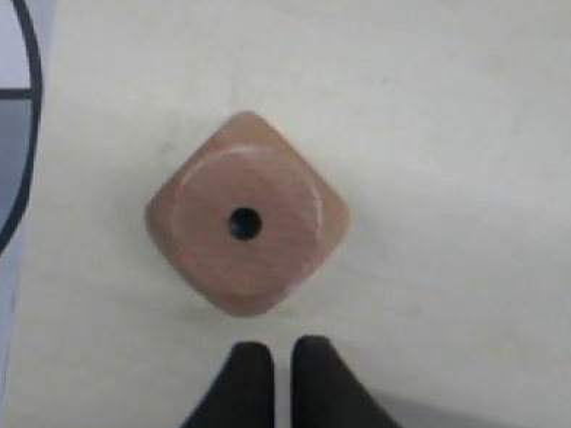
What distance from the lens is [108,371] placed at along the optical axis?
0.150 metres

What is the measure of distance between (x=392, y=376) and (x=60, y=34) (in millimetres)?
99

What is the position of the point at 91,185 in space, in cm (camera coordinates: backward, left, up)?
(-14.7, 4.0, 0.6)

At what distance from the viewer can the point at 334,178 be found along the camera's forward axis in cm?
14.9

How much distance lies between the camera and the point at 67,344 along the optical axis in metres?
0.149

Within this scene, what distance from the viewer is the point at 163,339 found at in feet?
0.492

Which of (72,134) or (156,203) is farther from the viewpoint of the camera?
(72,134)

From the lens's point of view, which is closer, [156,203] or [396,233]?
[156,203]

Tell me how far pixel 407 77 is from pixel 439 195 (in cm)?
2.5

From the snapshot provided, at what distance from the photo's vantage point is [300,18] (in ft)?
0.480

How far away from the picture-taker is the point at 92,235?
0.148 meters

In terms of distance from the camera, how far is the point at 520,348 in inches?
6.04

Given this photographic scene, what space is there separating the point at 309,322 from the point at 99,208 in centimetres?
5.0

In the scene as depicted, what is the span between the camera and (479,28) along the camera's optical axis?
0.487ft

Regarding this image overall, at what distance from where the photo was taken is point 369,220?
150mm

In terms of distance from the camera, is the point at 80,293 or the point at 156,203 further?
the point at 80,293

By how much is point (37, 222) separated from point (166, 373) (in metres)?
0.042

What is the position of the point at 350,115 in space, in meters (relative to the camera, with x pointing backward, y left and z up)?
(-0.148, -0.013, 0.020)

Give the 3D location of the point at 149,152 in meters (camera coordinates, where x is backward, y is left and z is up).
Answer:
(-0.147, 0.028, 0.013)

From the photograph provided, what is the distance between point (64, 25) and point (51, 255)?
0.154 ft
